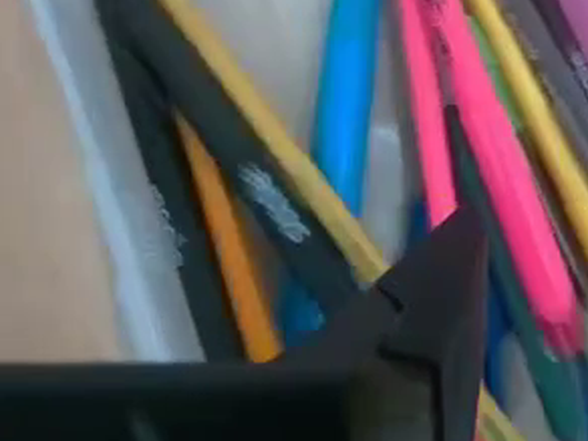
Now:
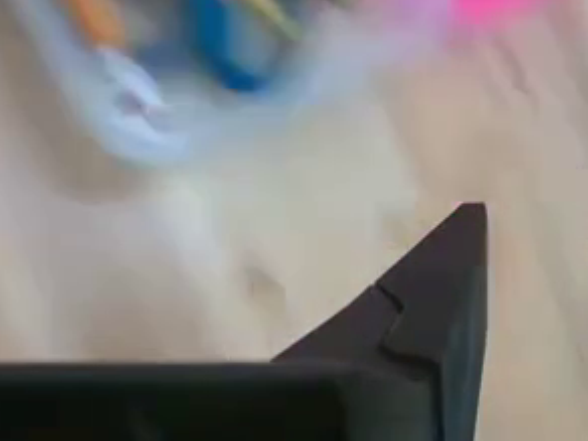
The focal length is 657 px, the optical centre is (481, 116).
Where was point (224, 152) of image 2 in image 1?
out of view
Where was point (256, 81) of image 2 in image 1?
out of view
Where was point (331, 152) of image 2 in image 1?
out of view
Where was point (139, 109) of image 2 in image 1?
out of view
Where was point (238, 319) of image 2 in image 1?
out of view
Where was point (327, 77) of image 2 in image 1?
out of view
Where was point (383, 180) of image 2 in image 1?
out of view
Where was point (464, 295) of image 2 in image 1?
on the gripper
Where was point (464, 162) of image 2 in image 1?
out of view
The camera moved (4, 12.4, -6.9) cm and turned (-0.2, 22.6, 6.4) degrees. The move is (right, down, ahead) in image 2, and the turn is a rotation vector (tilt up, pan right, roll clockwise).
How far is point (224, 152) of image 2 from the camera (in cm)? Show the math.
Match in image 1: out of view, so can't triangulate
Estimated depth ≈ 22.0 cm
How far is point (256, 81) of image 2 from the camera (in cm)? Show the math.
Match in image 1: out of view, so can't triangulate
Estimated depth ≈ 21.9 cm
